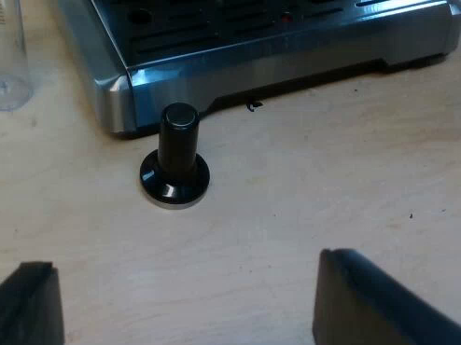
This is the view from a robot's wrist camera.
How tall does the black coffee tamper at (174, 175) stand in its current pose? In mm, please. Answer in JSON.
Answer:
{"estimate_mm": 69}
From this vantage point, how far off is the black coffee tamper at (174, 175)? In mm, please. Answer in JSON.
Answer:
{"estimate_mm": 379}
